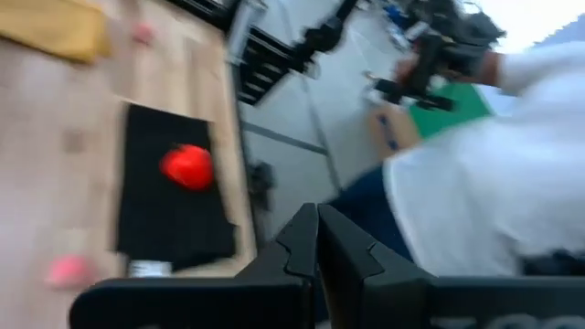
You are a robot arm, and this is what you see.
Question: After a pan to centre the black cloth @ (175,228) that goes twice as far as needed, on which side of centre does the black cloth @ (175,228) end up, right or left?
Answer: Right.

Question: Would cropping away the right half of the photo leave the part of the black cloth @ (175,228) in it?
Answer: Yes.

